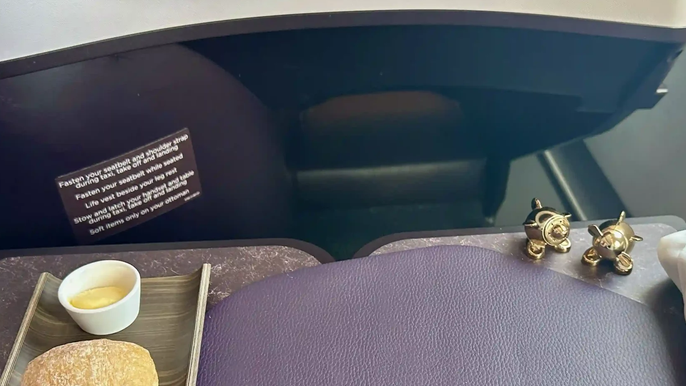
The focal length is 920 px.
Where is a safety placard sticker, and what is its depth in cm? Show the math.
Pixel: (130, 188)
Edges: (67, 215), (195, 159)
Size in the image = sqrt((195 - 67)**2 + (215 - 159)**2) = 140 px
Real size ~ 11.9 cm
Distance from the camera = focal length * real size / size in the image = 920 * 11.9 / 140 = 78.2 cm
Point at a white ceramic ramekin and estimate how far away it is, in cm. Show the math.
Pixel: (110, 312)
Edges: (60, 303), (140, 290)
Size in the image = sqrt((140 - 60)**2 + (303 - 290)**2) = 81 px
Real size ~ 5.9 cm
Distance from the camera = focal length * real size / size in the image = 920 * 5.9 / 81 = 67.0 cm
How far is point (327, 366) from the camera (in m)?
0.656
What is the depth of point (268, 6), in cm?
73.4
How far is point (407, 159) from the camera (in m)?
1.024
